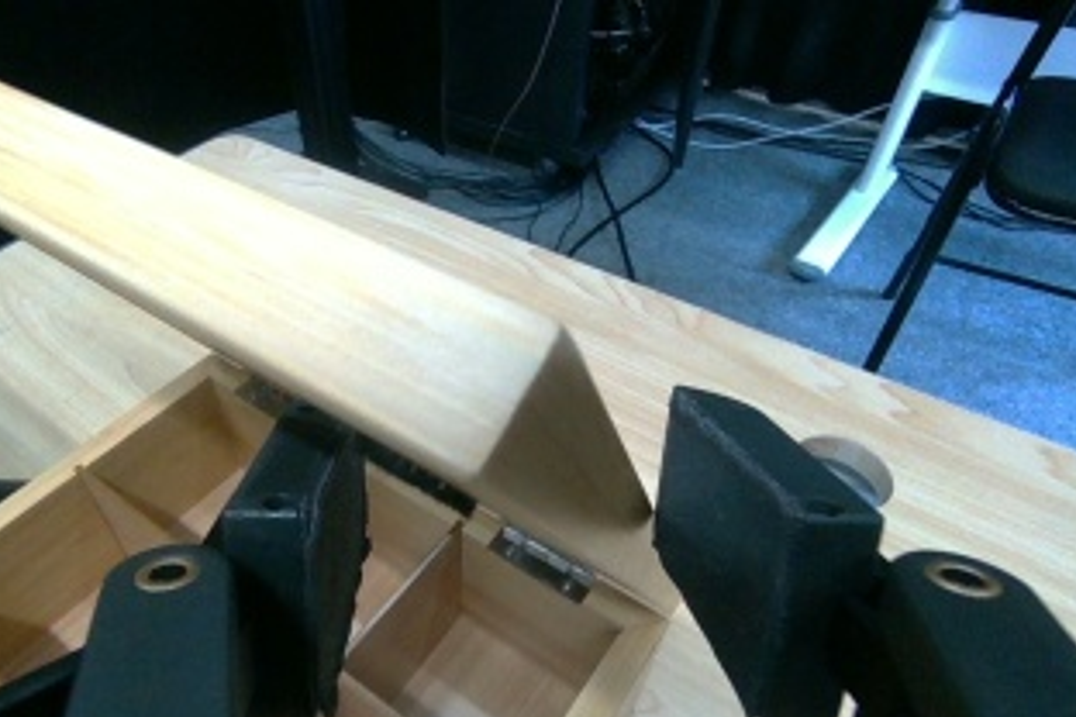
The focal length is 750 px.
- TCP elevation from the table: 9 inches
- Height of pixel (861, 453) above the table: 0 inches
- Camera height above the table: 12 inches
